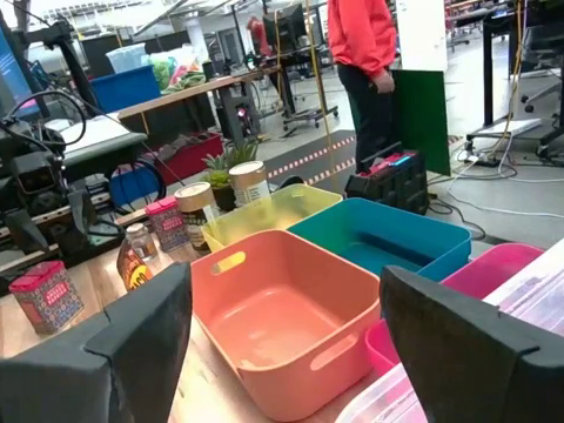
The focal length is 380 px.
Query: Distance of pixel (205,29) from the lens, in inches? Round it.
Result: 182 inches.
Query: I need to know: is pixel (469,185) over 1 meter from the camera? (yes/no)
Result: Yes
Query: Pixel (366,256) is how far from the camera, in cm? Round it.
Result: The depth is 51 centimeters.
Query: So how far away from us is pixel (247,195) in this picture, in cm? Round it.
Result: Close to 62 centimeters.
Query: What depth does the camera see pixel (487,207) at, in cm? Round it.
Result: Its depth is about 227 centimeters.
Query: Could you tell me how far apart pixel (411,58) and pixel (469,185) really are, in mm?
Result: Close to 3353 millimeters.
